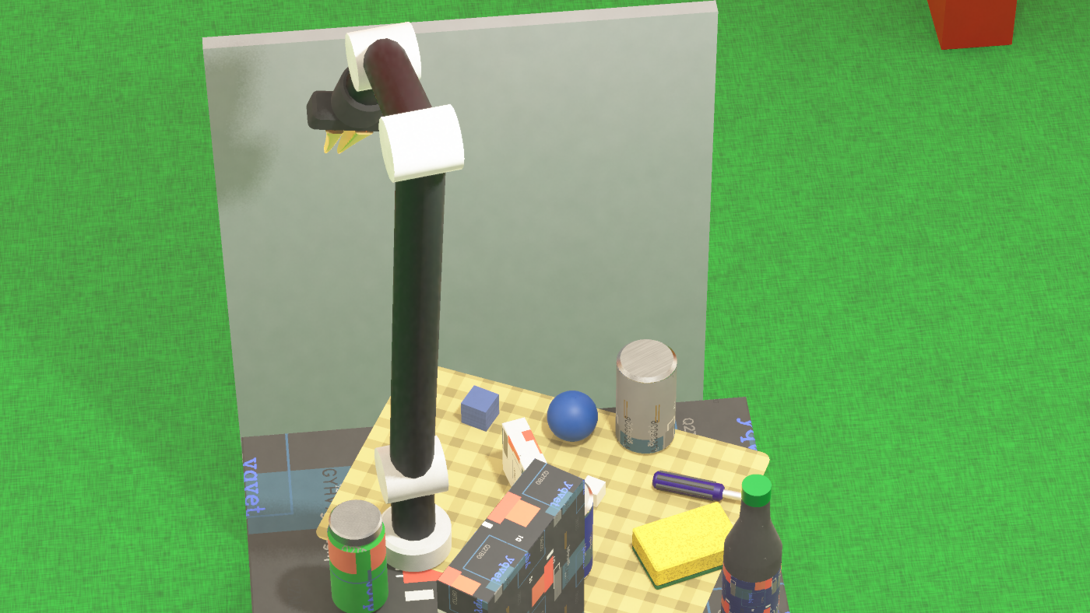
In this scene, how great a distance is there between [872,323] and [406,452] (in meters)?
1.382

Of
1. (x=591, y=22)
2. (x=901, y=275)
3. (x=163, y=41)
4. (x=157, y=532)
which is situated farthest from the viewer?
(x=163, y=41)

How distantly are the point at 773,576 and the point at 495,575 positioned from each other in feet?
1.161

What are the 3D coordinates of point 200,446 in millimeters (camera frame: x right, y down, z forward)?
(-462, 187, 4727)

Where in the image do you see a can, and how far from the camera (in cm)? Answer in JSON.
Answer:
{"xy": [645, 396], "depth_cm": 382.6}

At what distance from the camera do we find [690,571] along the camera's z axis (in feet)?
12.328

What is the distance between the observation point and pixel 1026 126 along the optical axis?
16.970 feet

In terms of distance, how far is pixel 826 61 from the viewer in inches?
207.79

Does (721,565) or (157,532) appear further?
(157,532)

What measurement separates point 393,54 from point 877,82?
1.846 metres

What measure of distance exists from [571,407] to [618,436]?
6.6 centimetres

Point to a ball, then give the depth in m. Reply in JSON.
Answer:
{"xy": [572, 415], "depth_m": 3.871}

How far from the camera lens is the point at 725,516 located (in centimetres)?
378.7

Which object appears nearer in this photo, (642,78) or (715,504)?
(715,504)

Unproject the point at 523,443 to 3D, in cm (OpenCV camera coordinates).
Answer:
(-2.3, 14.8, 380.7)

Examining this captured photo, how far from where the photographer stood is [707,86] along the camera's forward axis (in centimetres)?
410.1

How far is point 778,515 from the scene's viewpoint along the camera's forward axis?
15.206 feet

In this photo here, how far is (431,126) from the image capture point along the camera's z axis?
10.562 feet

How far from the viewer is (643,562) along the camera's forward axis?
148.46 inches
